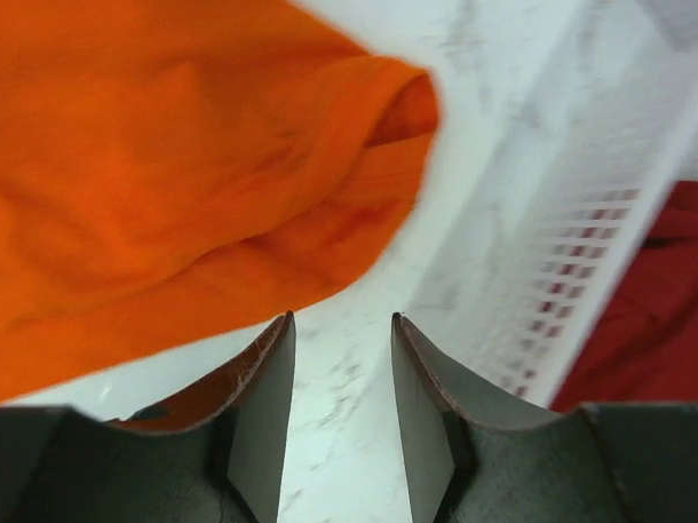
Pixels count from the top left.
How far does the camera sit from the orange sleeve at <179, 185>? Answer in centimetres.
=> The depth is 21cm.
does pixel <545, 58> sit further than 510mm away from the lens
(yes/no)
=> No
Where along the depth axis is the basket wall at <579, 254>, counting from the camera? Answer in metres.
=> About 0.21m from the camera.
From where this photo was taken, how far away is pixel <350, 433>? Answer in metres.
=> I'd estimate 0.28m.
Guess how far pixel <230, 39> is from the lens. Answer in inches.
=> Roughly 7in.
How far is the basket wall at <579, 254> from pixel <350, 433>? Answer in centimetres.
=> Roughly 17cm in a straight line.
